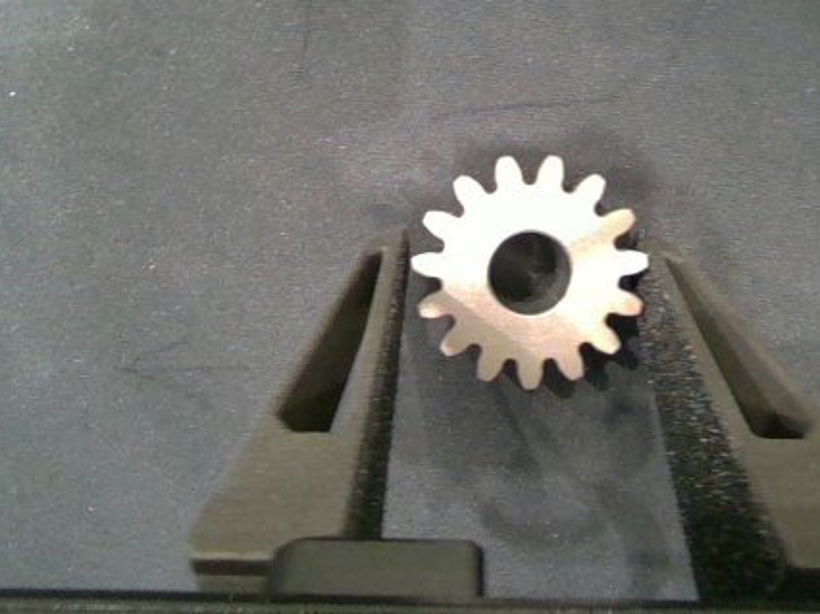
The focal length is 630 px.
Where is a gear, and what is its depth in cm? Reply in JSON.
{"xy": [528, 268], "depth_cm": 13.3}
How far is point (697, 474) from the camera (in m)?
0.09
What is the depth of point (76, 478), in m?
0.14
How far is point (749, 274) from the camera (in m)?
0.14
